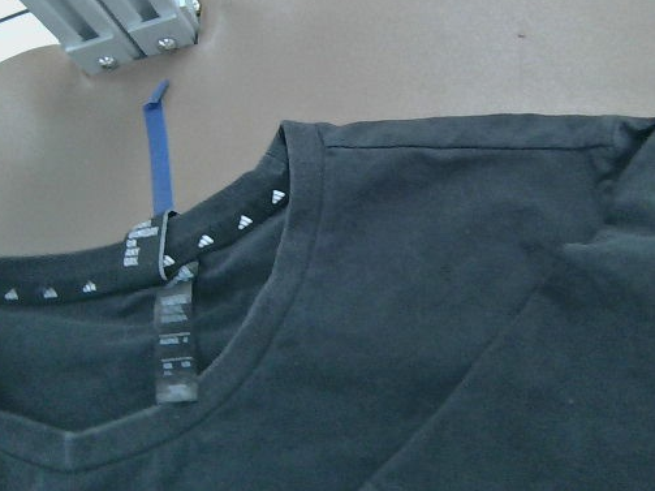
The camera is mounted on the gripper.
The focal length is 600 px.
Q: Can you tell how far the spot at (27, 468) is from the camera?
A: Approx. 25.5 cm
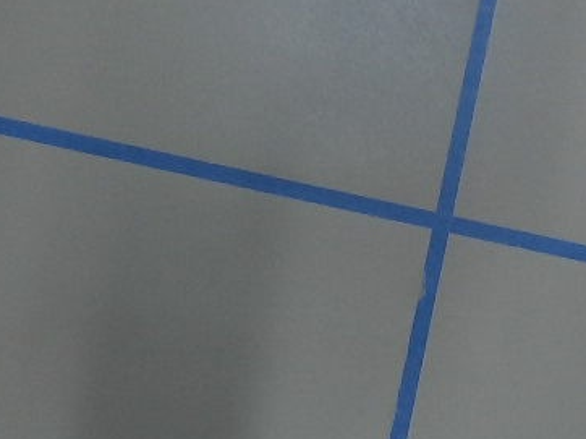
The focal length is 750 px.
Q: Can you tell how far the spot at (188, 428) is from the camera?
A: Approx. 40.9 cm
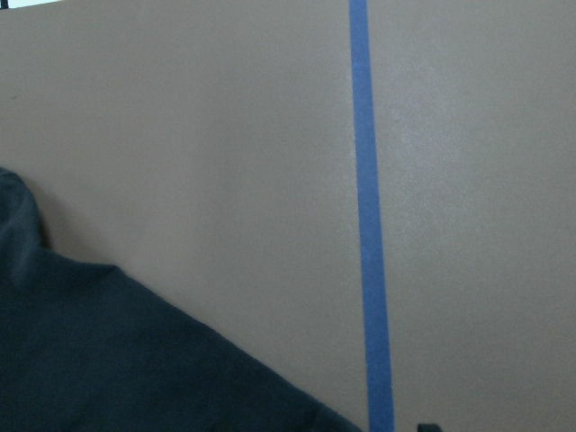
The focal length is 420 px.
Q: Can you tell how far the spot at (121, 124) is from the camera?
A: Approx. 23.9 cm
